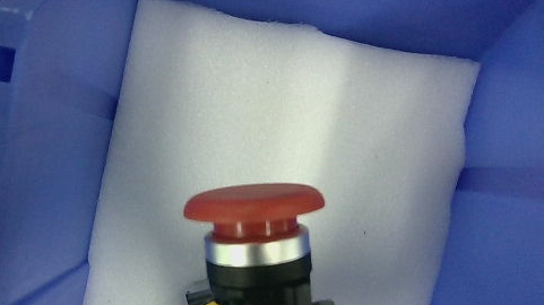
Query: If this photo were flipped top-to-bottom, would the foam seen at 395,173 appear to the left or right of the red button seen at 253,205?
Options: left | right
Result: right
Query: Say the foam seen at 395,173 is blown leftward. Does it drift toward the middle or the edge of the image?
Options: the middle | the edge
Result: the middle
Query: Assuming identical actual sizes, which would cover fewer pixels: the red button seen at 253,205 or the foam seen at 395,173?
Options: the red button | the foam
Result: the foam
